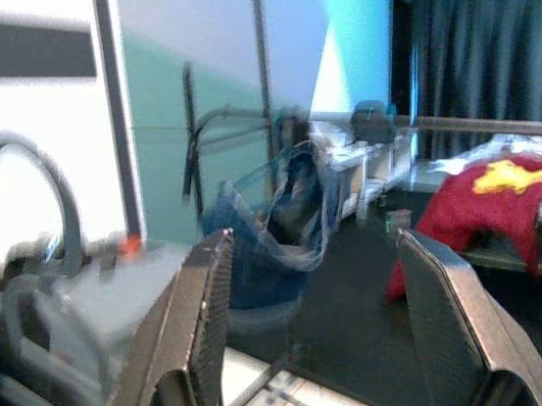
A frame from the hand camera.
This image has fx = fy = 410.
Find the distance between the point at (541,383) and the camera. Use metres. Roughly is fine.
0.07 m
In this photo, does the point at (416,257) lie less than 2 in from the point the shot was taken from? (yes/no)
no
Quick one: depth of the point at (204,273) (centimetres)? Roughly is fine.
9 cm
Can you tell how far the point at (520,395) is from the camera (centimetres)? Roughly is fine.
7 cm
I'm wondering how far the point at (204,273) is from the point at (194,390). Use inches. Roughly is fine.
1 in
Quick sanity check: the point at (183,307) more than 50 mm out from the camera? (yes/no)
yes
